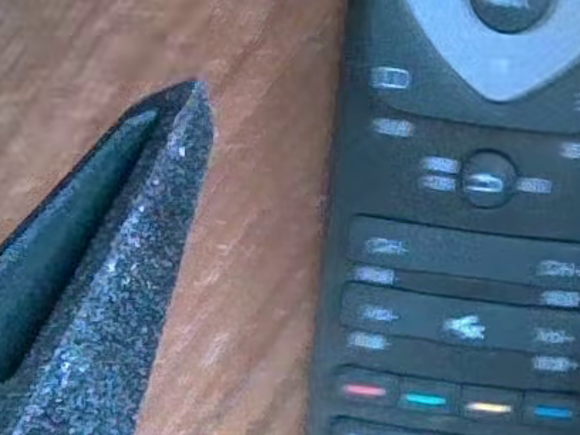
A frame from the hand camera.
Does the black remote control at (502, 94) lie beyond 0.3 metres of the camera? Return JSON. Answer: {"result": false}
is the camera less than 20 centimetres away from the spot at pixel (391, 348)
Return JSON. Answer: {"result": true}
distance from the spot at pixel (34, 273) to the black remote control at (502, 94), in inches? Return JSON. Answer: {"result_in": 2.9}
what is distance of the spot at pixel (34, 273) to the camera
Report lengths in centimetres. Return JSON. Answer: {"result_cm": 9.6}
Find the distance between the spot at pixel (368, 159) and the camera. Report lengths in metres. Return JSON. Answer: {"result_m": 0.145}
